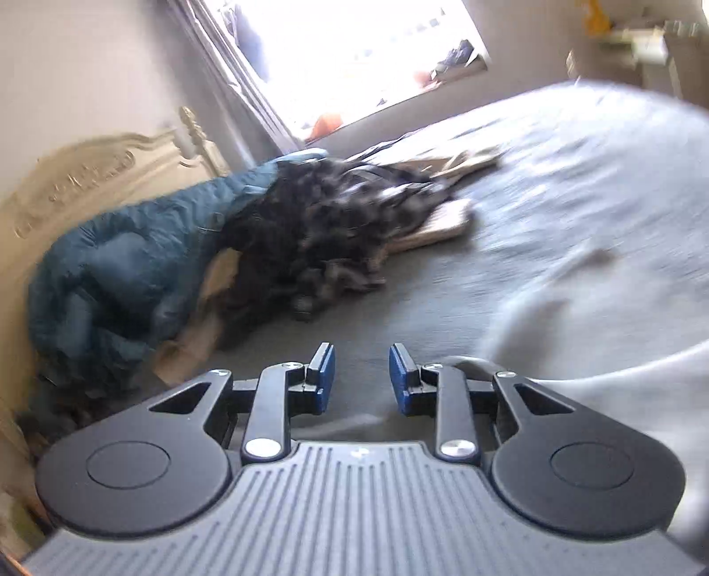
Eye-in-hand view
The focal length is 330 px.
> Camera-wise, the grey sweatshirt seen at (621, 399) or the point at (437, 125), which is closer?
grey sweatshirt seen at (621, 399)
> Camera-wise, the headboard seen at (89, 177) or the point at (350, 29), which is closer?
headboard seen at (89, 177)
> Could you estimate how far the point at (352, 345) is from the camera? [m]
0.406
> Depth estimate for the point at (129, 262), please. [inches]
32.4
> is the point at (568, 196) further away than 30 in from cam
no
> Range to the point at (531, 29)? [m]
1.394
